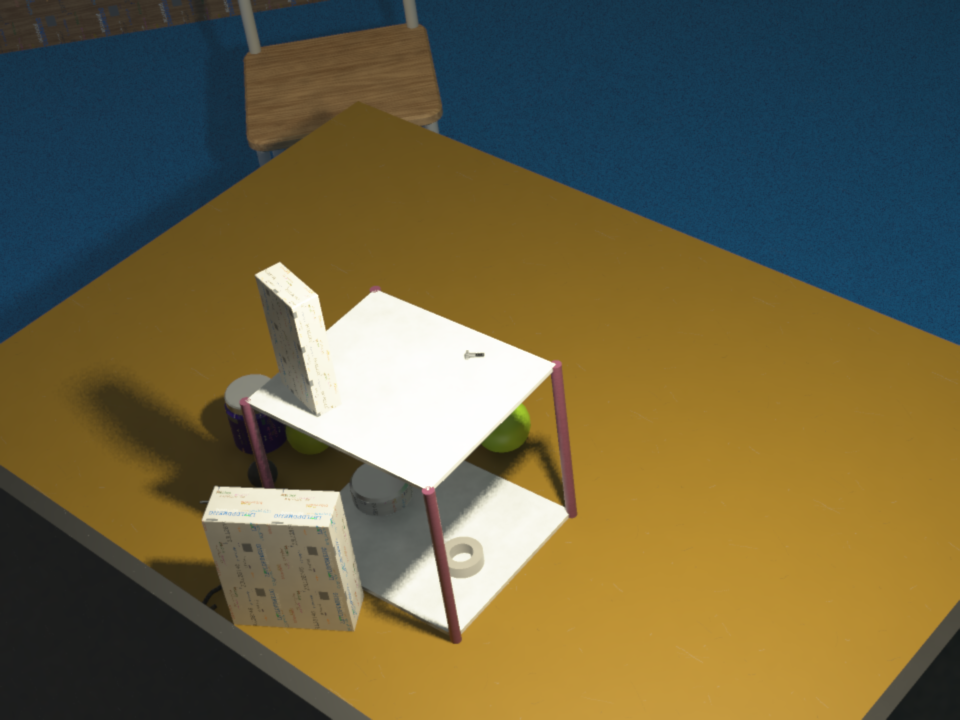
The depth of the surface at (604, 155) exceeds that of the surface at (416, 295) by 1.7 m.
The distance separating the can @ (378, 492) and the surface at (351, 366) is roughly 0.2 m.
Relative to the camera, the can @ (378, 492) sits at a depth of 2.3 m.
